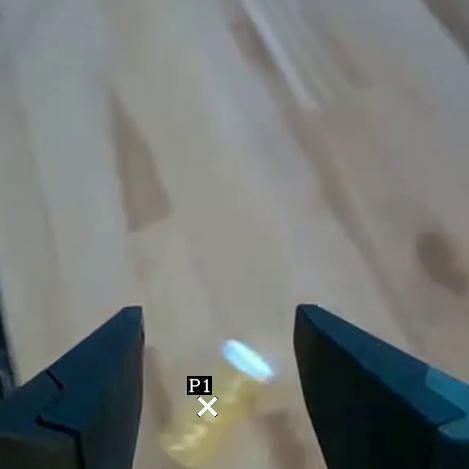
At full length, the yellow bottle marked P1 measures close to 7 centimeters.
